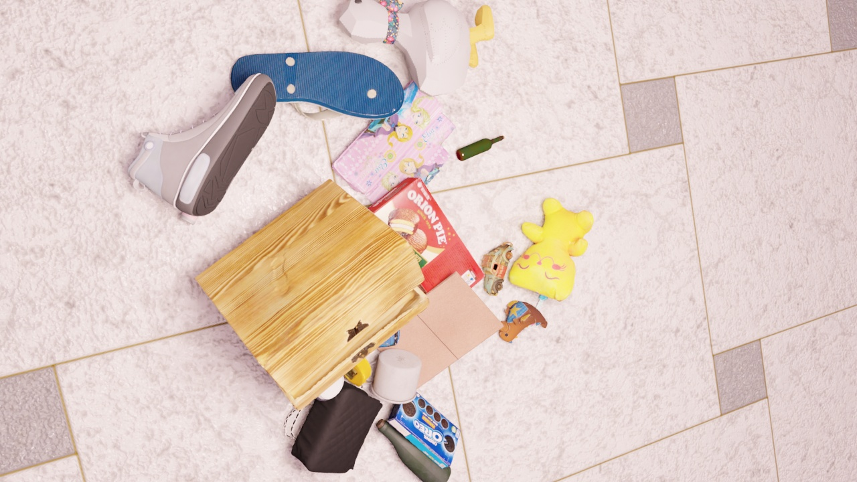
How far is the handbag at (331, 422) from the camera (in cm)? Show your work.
Edges: (353, 385), (311, 471)
True size: about 17.2 cm
Apparent size = sqrt((353 - 311)^2 + (471 - 385)^2) = 96 px
Focal length: about 610 px
Distance from the camera = focal length * true size / apparent size = 610 * 17.2 / 96 = 109.3 cm
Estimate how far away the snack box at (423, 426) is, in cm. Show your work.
Edges: (394, 405), (453, 457)
True size: about 14.7 cm
Apparent size = sqrt((453 - 394)^2 + (457 - 405)^2) = 79 px
Distance from the camera = focal length * true size / apparent size = 610 * 14.7 / 79 = 113.5 cm
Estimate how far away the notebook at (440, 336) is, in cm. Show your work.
Edges: (391, 348), (472, 289)
True size: about 18.5 cm
Apparent size = sqrt((472 - 391)^2 + (348 - 289)^2) = 100 px
Distance from the camera = focal length * true size / apparent size = 610 * 18.5 / 100 = 112.8 cm
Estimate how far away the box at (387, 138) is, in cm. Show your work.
Edges: (439, 103), (353, 189)
True size: about 22.5 cm
Apparent size = sqrt((439 - 353)^2 + (189 - 103)^2) = 122 px
Distance from the camera = focal length * true size / apparent size = 610 * 22.5 / 122 = 112.5 cm
